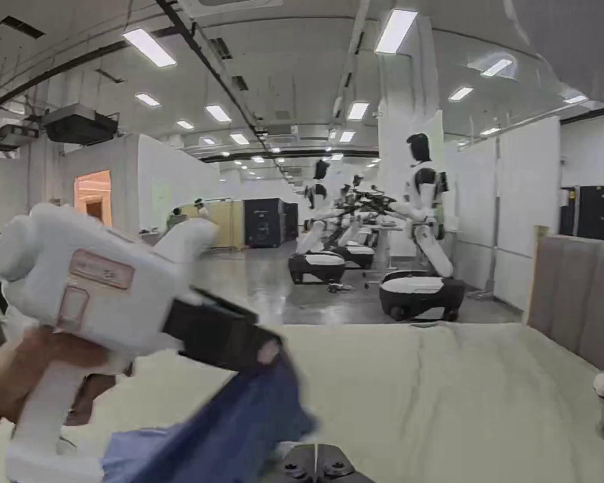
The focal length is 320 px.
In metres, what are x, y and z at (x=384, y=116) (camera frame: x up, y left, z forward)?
(2.466, -1.524, 5.804)

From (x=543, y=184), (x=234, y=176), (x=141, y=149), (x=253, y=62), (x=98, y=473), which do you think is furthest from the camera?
(x=234, y=176)

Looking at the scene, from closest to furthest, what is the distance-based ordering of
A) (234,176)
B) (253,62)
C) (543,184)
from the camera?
(543,184), (253,62), (234,176)

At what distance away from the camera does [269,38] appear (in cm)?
650.8

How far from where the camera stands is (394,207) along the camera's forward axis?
232.3 centimetres

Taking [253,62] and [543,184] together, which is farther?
[253,62]

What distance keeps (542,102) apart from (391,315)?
8.546 m

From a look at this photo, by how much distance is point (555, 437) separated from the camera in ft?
1.174

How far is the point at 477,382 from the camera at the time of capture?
59.3 centimetres

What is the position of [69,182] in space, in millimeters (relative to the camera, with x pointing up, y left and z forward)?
(1783, 5719, 6596)

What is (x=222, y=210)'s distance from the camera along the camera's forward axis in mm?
8111

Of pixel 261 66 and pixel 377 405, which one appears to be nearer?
pixel 377 405

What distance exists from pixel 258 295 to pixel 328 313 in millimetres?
1090

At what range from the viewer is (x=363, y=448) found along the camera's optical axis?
16.35 inches

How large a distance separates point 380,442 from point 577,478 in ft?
1.120

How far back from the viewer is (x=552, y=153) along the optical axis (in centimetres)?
202.2

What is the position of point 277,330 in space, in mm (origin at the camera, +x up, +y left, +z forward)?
(-293, 84, 1020)

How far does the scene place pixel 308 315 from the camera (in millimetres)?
2742

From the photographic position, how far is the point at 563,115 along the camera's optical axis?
5.977 metres

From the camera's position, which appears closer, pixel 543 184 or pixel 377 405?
pixel 377 405

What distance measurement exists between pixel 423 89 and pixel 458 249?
3573mm

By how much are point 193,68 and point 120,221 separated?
4.123 m

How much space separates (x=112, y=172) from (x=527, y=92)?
10.498 metres
